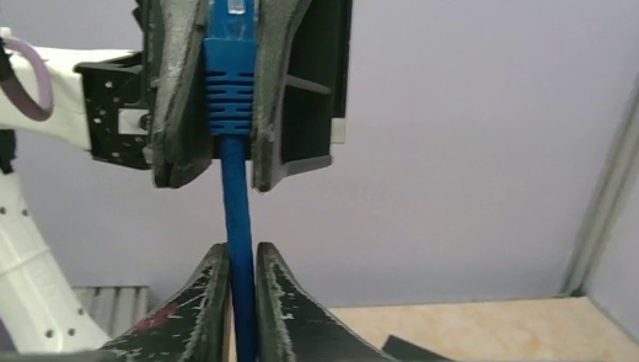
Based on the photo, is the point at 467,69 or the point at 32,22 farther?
the point at 467,69

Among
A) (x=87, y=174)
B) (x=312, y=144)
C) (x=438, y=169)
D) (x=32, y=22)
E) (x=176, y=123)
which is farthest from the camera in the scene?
(x=438, y=169)

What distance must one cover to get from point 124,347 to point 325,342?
0.030 m

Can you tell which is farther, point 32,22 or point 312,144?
point 32,22

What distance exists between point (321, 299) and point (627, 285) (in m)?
0.476

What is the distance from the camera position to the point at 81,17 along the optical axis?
0.602m

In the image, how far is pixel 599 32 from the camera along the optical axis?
0.781 m

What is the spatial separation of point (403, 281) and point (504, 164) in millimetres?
244

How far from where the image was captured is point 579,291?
37.90 inches

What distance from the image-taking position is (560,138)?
2.773ft

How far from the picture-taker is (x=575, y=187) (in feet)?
2.931

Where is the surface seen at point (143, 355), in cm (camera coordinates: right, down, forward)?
(-2.5, 2.4, 7.2)

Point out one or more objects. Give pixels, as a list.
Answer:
- blue cable (235, 191)

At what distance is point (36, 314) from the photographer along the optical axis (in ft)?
1.390

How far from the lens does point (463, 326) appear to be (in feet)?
2.673

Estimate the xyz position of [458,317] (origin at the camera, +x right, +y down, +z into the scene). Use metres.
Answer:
(0.209, 0.206, 0.834)

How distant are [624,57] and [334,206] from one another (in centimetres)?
46.6

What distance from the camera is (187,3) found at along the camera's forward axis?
130mm
